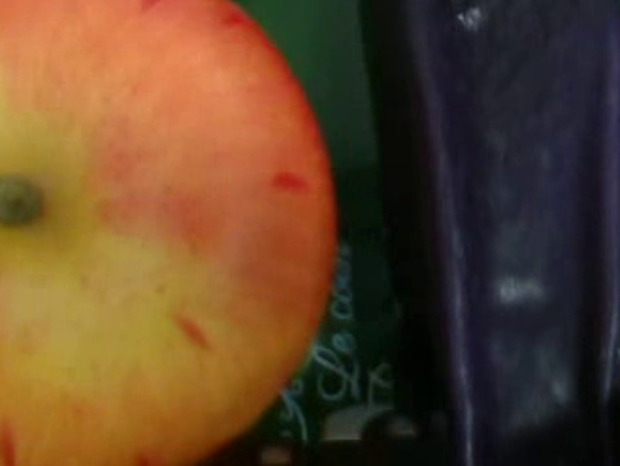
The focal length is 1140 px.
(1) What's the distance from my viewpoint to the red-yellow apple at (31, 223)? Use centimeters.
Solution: Approximately 14.8 cm.
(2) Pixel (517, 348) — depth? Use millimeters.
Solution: Approximately 168 mm.
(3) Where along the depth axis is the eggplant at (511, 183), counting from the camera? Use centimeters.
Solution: Approximately 17.3 cm.
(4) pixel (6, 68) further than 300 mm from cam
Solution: No.
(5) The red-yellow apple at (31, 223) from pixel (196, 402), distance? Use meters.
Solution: Approximately 0.032 m.
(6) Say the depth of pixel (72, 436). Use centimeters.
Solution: Approximately 14.4 cm.
